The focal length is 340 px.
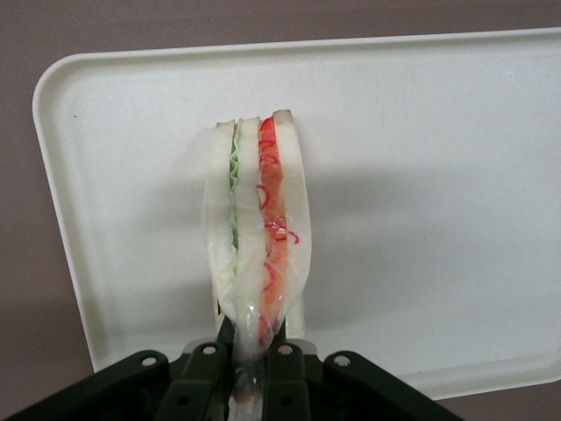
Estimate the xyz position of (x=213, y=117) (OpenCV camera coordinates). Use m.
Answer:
(-0.044, -0.062, 0.214)

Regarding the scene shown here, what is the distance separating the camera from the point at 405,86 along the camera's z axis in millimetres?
222

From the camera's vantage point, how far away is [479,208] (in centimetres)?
24.6

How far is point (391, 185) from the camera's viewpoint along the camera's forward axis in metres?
0.24

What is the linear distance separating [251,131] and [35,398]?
0.25m

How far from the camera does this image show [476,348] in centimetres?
27.4

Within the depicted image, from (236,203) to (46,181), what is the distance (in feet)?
0.45

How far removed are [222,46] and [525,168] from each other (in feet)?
0.74

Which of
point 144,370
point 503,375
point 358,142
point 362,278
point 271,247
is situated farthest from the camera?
point 503,375

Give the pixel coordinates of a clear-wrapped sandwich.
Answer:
(259, 227)

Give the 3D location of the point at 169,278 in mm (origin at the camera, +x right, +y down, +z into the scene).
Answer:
(-78, 44, 234)

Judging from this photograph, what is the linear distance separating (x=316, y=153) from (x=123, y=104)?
0.408 feet

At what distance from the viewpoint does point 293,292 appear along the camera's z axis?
0.14m

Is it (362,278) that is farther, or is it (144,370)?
(362,278)

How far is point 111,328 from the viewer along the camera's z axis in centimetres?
23.7

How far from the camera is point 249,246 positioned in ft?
0.49

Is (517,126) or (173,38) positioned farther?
(517,126)

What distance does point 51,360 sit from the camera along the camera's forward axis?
24.1cm
